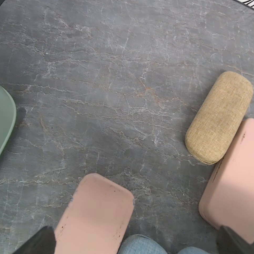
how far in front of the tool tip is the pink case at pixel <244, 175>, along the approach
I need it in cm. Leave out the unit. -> 12.8
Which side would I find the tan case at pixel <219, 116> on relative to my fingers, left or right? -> right
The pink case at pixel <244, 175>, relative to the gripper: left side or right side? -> right
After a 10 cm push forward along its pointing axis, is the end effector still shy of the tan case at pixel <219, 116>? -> yes
